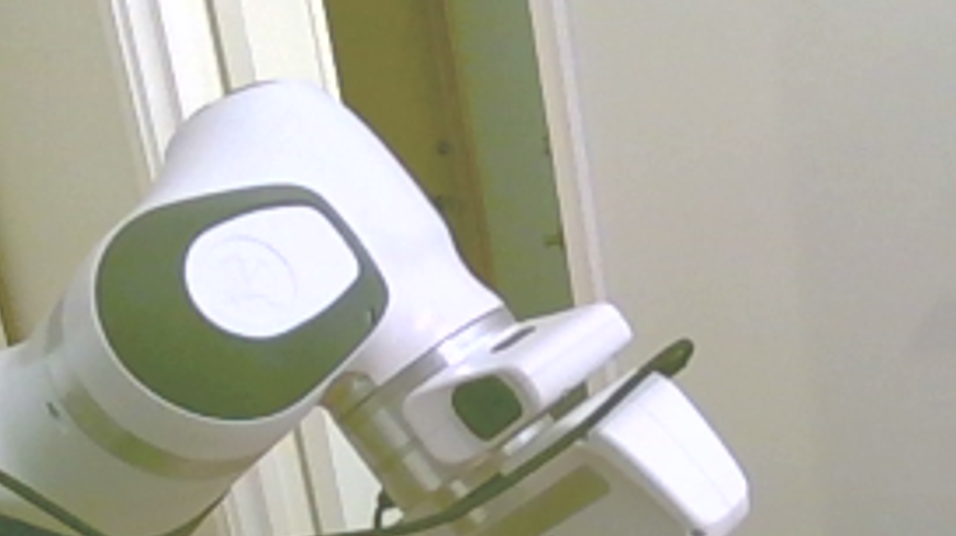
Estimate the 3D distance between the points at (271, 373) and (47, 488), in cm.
11.7
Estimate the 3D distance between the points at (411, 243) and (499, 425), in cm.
8.7
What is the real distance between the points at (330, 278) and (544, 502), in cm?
12.6
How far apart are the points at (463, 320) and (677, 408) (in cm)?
9.6
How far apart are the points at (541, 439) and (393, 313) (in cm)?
7.8
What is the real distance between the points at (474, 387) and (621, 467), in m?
0.065
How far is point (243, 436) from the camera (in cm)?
48.7
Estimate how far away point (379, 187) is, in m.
0.551
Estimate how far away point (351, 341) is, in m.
0.508
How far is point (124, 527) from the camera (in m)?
0.537
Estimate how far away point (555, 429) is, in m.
0.520
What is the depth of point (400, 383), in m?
0.543
